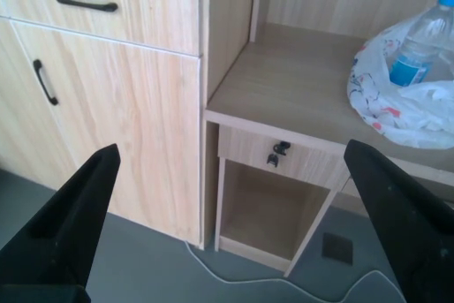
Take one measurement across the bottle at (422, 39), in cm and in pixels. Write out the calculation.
True size ~ 6.3 cm
Opposite edges: (408, 31), (440, 50)
Size in the image = sqrt((440 - 408)**2 + (50 - 31)**2) = 37 px
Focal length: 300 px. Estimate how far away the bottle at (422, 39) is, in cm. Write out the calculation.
Depth = focal length * true size / size in the image = 300 * 6.3 / 37 = 51.1 cm
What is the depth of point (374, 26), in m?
0.767
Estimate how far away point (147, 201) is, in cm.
93.6
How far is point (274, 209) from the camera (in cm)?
107.3
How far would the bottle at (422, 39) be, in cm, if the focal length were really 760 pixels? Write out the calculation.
Depth = focal length * true size / size in the image = 760 * 6.3 / 37 = 129.4 cm
